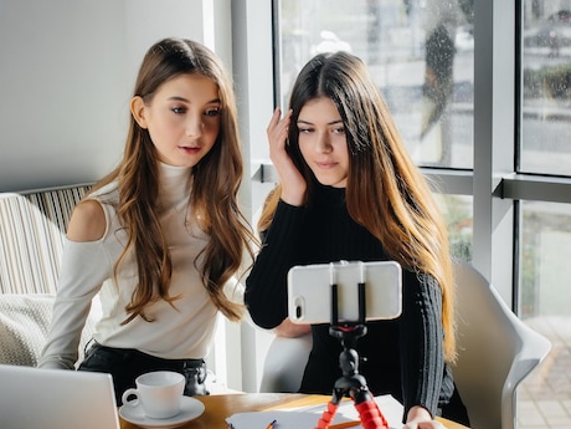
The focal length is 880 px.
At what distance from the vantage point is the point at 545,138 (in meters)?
2.51

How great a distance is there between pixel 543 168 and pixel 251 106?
1.07 metres

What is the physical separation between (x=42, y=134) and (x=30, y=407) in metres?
1.63

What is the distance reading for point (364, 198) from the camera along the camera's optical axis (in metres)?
1.95

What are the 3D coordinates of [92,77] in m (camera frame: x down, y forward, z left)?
(-0.47, 2.98, 0.66)

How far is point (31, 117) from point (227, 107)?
981mm

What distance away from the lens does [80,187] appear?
9.30 feet

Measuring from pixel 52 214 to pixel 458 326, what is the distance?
1278mm

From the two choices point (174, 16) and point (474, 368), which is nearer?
point (474, 368)

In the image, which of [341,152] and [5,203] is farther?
[5,203]

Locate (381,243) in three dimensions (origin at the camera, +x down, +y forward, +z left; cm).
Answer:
(6, 195, -21)

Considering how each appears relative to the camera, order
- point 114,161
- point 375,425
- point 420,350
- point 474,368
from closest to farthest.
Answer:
1. point 375,425
2. point 420,350
3. point 474,368
4. point 114,161

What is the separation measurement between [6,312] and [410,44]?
1.47 meters

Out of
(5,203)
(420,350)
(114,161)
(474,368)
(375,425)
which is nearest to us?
(375,425)

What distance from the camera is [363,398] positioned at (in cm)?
117

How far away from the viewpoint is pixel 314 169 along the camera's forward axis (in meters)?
2.01

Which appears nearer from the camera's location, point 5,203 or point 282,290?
point 282,290

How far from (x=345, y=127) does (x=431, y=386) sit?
586 mm

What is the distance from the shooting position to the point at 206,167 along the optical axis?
2.11 metres

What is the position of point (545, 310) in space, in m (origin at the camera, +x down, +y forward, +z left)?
(0.28, 2.60, -0.76)

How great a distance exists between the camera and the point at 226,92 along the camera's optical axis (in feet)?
6.76

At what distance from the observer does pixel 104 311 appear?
2118mm

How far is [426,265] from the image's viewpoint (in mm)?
1878
